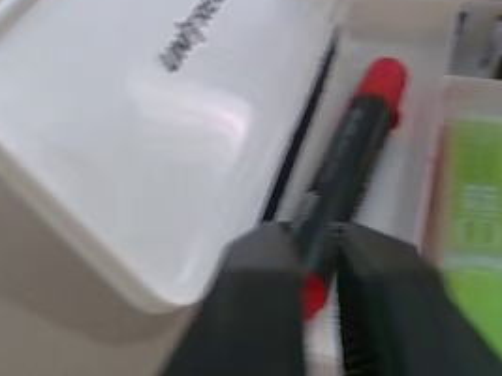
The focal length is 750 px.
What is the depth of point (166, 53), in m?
0.226
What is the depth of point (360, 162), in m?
0.239
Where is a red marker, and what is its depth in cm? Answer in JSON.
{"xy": [331, 198], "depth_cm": 22.7}
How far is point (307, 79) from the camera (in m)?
0.281
